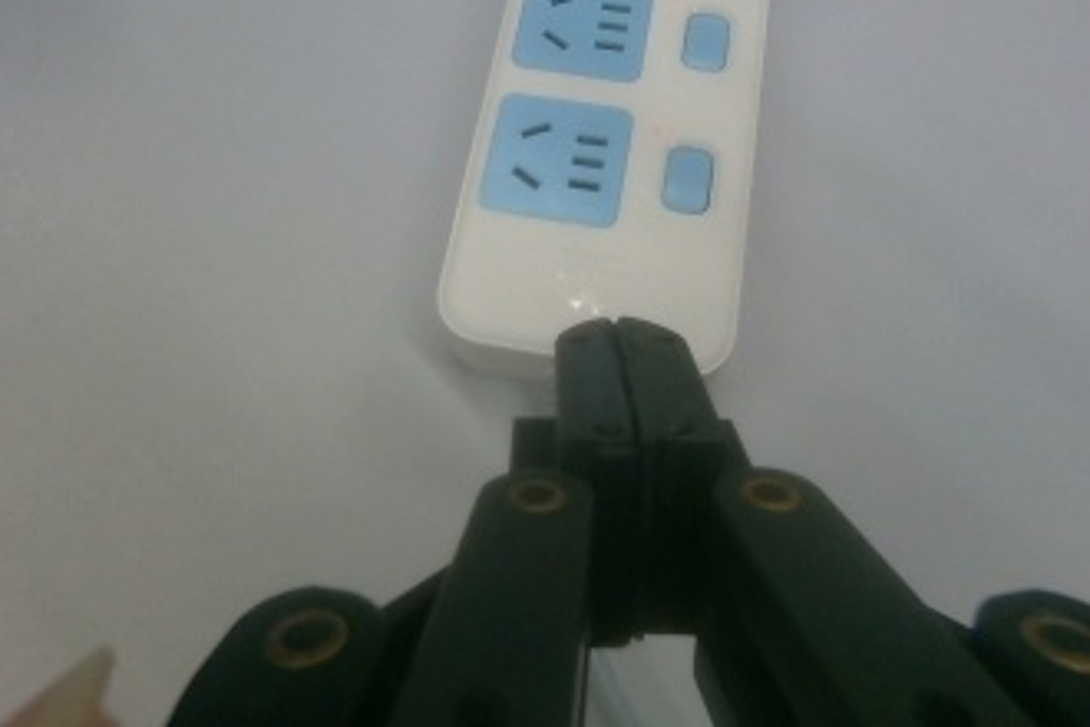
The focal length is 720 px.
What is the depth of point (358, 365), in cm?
19.3
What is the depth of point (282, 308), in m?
0.198
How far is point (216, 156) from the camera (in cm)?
21.2
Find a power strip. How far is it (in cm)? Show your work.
Position in the image: (596, 232)
Endpoints: (478, 136), (751, 164)
Size in the image = √((751 - 478)² + (164 - 136)²) = 274 px
Physical size ≈ 6.9 cm
Distance from the camera = focal length × physical size / size in the image = 720 × 6.9 / 274 = 18.1 cm
